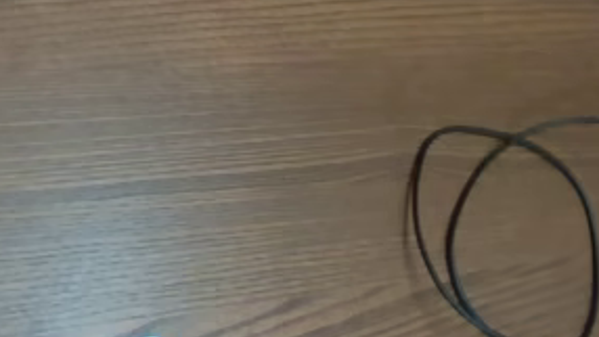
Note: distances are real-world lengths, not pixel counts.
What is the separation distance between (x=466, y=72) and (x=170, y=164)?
293mm

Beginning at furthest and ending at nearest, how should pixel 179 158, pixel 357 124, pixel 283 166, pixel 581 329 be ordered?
pixel 581 329 > pixel 357 124 > pixel 283 166 > pixel 179 158

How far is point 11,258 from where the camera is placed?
396 mm

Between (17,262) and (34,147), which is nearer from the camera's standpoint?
(17,262)

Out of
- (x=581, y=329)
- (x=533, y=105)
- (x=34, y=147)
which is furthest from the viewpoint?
(x=533, y=105)

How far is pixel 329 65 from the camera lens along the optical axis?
1.819ft

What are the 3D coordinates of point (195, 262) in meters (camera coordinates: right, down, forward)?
(-0.071, 0.064, 0.453)

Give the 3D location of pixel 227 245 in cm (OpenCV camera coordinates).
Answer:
(-5.1, 5.4, 46.7)

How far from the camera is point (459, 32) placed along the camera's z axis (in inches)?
24.97

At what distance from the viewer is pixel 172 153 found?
0.468 m

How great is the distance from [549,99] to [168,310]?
42.0 cm

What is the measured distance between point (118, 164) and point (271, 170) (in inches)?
4.47

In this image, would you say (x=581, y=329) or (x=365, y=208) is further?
(x=581, y=329)

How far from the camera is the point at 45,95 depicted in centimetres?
43.6

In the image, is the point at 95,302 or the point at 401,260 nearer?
the point at 95,302

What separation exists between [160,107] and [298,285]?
0.523ft

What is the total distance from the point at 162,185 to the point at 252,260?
0.269ft

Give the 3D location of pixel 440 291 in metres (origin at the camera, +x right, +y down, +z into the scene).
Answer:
(0.109, 0.097, 0.544)

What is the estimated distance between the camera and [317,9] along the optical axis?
565mm

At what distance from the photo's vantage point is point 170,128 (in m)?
0.473

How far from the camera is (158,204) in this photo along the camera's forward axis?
0.452 meters

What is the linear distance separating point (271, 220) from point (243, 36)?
0.469ft

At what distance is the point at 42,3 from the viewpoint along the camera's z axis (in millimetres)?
454
